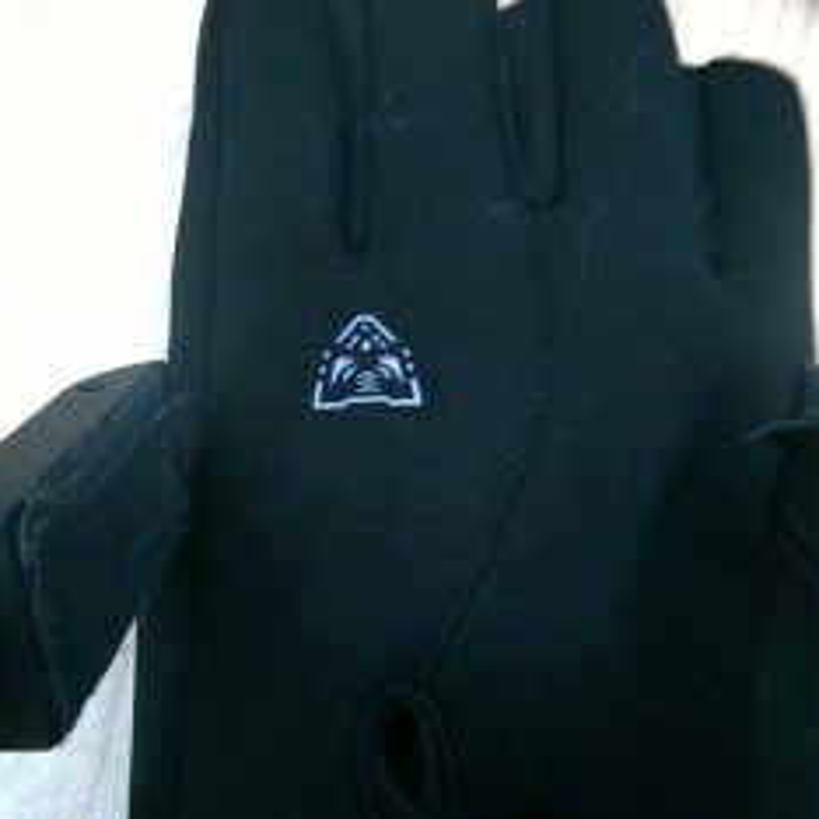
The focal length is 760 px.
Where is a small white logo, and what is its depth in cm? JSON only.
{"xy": [369, 365], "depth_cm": 11.6}
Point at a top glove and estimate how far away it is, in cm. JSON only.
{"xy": [474, 435], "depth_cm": 11.4}
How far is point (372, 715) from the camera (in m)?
0.100
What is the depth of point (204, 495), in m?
0.109
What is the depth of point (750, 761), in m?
0.104
